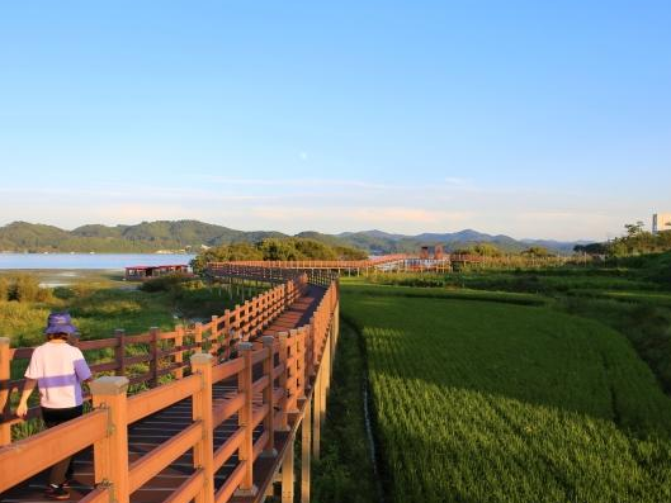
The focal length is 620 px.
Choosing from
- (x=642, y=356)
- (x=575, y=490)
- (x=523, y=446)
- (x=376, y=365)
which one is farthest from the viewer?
(x=642, y=356)

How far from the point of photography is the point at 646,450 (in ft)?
33.9

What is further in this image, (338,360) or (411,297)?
(411,297)

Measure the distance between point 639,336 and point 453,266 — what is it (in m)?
53.4

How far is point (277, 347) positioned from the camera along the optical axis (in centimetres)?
740

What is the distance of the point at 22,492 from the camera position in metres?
4.56

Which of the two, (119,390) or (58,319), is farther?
(58,319)

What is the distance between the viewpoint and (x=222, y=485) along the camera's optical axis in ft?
15.3

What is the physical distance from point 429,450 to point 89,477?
641cm

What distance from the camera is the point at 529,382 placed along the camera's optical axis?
15.0 metres

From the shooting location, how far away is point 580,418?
12.0 metres

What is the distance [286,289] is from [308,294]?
21.2 feet

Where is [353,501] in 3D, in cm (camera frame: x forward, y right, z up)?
(907, 26, -364)

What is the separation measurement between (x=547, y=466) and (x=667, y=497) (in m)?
1.65

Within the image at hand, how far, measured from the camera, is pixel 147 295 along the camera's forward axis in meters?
49.0

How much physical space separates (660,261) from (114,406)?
59.5 meters

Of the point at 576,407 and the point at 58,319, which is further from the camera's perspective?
the point at 576,407

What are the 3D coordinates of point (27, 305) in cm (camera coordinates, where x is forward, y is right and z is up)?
(3668, -1808, -321)

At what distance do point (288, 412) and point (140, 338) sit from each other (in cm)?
273

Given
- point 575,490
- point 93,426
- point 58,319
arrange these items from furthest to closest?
point 575,490, point 58,319, point 93,426

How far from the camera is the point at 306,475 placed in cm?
851

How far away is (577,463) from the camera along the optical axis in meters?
9.70

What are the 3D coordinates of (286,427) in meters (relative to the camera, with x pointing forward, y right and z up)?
(7.24, -0.57, -2.05)
